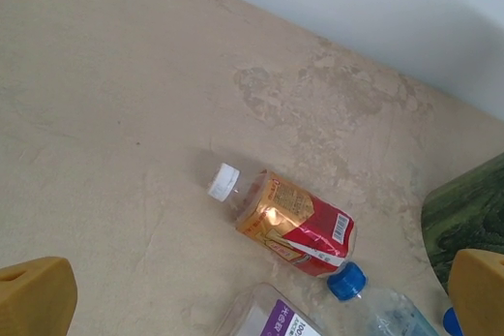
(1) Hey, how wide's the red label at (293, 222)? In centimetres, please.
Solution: 5.8
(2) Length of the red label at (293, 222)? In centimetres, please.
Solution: 10.0
